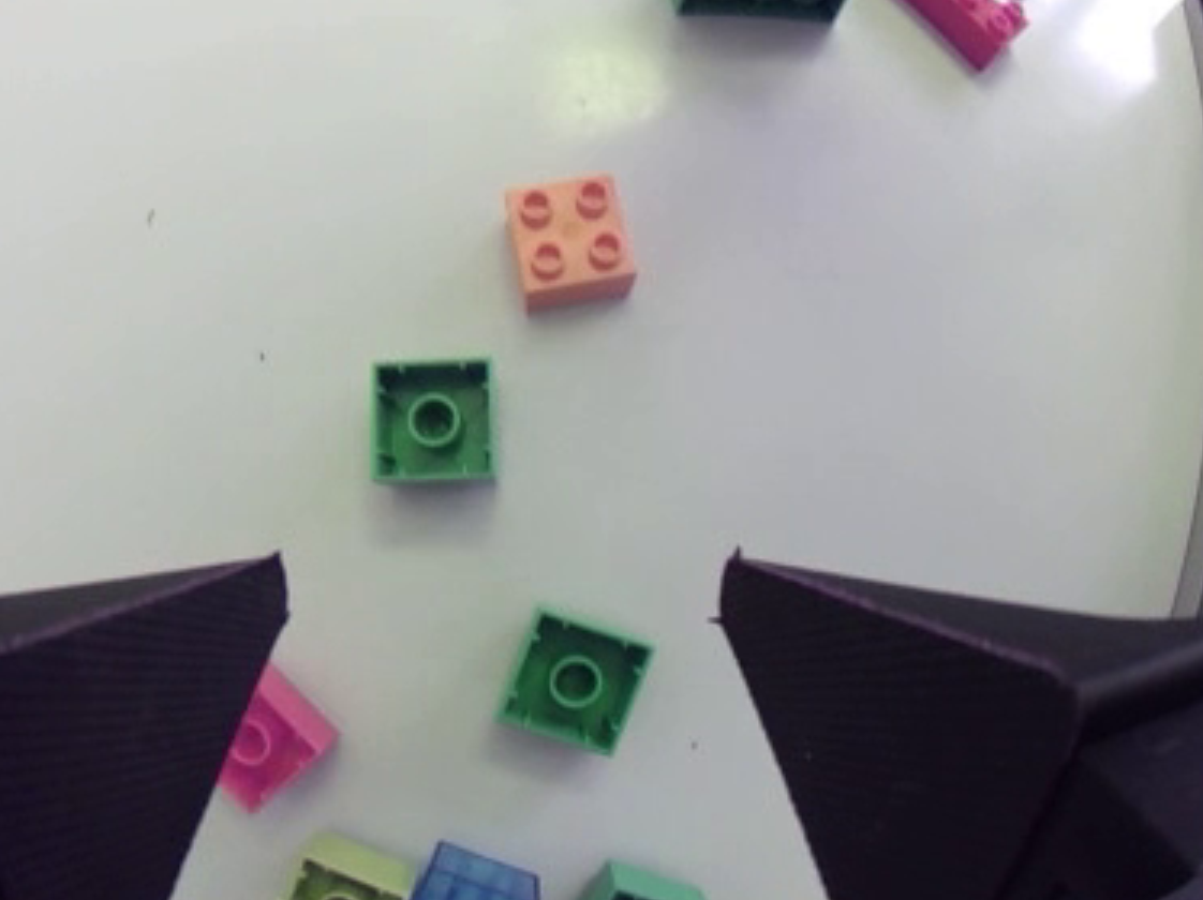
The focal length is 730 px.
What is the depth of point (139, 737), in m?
0.070
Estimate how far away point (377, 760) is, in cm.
18.7
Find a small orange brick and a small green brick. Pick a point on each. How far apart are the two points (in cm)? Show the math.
Small orange brick: pixel (570, 236), depth ≈ 19.5 cm
Small green brick: pixel (435, 396), depth ≈ 18.5 cm
Gap across the image ≈ 5.6 cm
Depth gap = 19.5 − 18.5 = 1.0 cm
Total distance = √(gap across the image² + depth gap²) = √(5.6² + 1.0²) = 5.7 cm
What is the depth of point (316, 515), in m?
0.202
